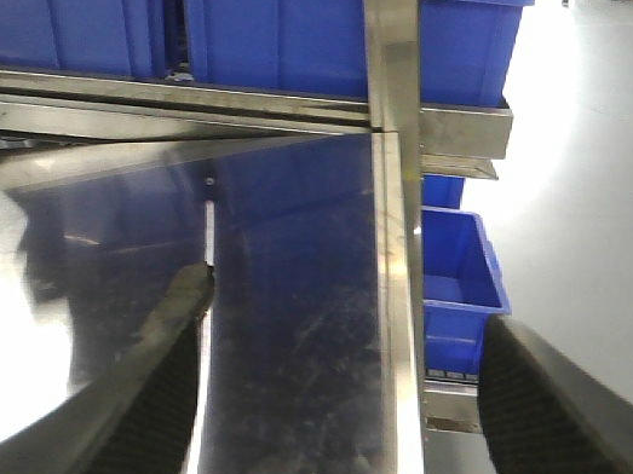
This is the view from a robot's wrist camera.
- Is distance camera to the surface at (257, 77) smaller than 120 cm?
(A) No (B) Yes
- (B) Yes
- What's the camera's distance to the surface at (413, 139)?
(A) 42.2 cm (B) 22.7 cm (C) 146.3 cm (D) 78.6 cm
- (D) 78.6 cm
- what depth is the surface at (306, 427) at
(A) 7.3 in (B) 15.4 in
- (B) 15.4 in
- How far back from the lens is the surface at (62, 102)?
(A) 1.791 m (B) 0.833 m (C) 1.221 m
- (B) 0.833 m
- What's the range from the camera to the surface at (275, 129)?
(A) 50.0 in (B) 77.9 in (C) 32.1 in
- (C) 32.1 in
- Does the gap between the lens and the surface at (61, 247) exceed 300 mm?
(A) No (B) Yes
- (B) Yes
